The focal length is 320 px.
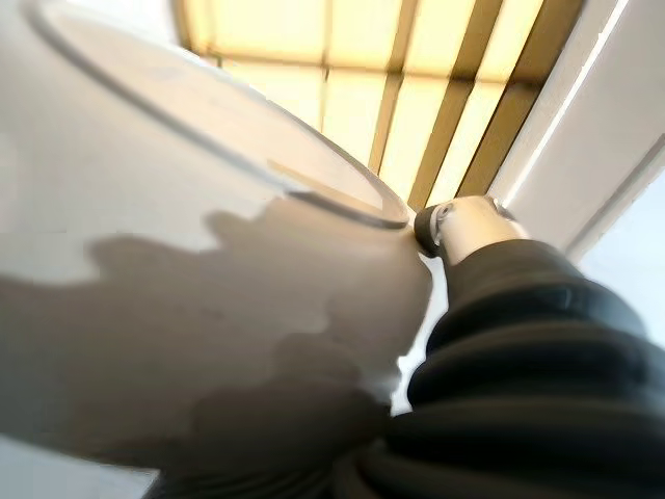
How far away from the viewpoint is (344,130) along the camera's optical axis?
664 millimetres

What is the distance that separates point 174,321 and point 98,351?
1.1 centimetres

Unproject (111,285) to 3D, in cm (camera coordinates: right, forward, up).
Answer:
(-3.5, 5.2, -0.5)

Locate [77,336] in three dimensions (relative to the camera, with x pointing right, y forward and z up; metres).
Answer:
(-0.038, 0.049, -0.013)

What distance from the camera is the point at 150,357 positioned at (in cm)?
5.2

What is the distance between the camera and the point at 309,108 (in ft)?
2.069

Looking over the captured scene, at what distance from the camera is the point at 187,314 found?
0.182ft

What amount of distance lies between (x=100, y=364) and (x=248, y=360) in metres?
0.023

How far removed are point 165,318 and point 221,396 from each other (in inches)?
0.66

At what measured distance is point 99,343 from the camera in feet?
0.165

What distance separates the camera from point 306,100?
0.620 m

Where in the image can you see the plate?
(157,208)

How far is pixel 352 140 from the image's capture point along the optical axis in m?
0.680

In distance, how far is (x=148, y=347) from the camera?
5.2 cm
